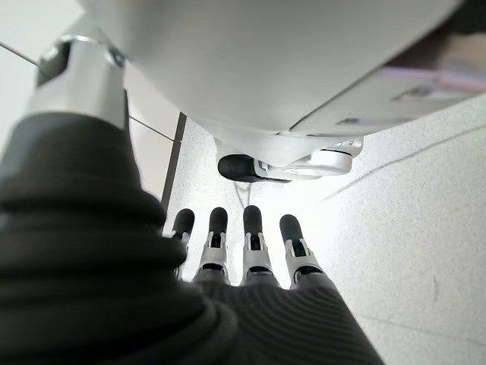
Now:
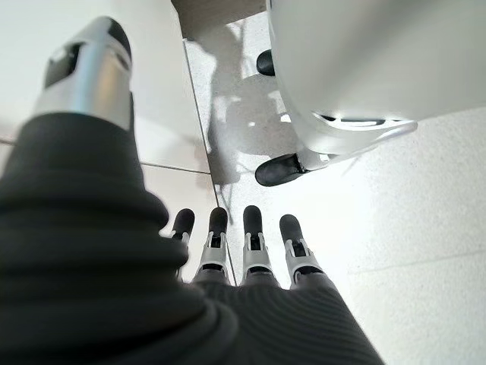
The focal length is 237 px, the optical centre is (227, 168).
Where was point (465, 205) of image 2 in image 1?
[393, 273]
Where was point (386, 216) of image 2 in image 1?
[318, 251]
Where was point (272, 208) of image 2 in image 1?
[220, 200]
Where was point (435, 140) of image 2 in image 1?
[394, 202]
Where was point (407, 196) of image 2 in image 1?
[345, 241]
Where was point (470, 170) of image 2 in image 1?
[413, 243]
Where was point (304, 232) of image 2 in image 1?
[239, 234]
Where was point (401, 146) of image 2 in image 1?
[361, 194]
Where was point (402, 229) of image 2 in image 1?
[327, 269]
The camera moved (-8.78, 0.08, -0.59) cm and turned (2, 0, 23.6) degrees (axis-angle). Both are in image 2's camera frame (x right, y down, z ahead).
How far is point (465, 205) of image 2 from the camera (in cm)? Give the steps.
Same point in image 1: (393, 273)
Lens distortion: too large to triangulate
Depth by eye ≈ 52.0 cm
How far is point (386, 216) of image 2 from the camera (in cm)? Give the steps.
Same point in image 1: (318, 251)
Lens distortion: too large to triangulate
Depth by eye ≈ 53.7 cm
